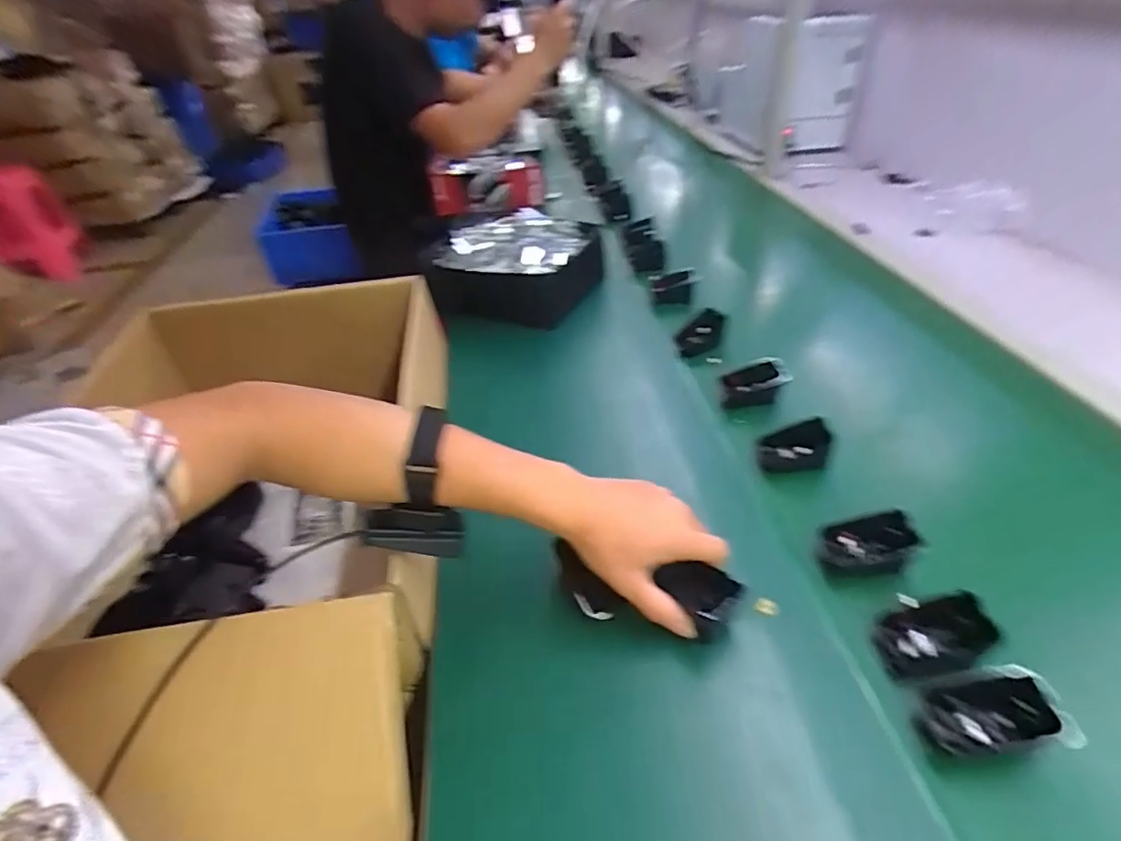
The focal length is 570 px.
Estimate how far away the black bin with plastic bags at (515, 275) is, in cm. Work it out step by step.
Endpoints: (433, 250), (601, 280)
True size: about 26.4 cm
Apparent size = sqrt((601 - 433)^2 + (280 - 250)^2) = 171 px
Depth = focal length * true size / apparent size = 570 * 26.4 / 171 = 88.0 cm
